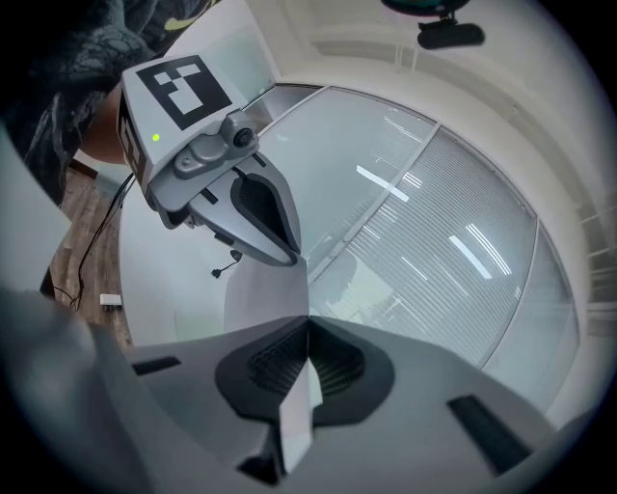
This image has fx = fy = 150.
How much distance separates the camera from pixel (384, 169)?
Seen from the camera, pixel (384, 169) lies at a depth of 65.8 centimeters.
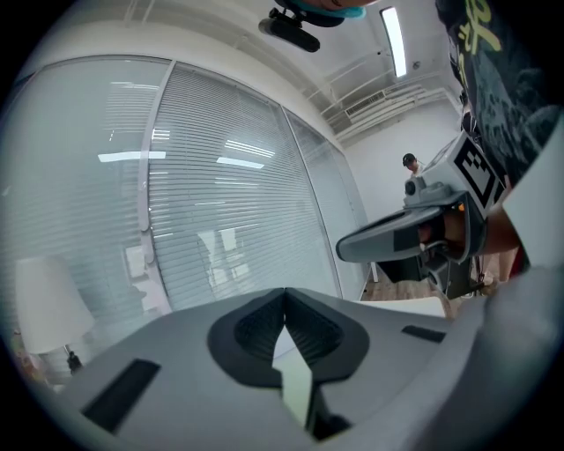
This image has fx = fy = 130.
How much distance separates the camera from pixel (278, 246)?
Seen from the camera, pixel (278, 246) lies at a depth of 65.9 centimeters.
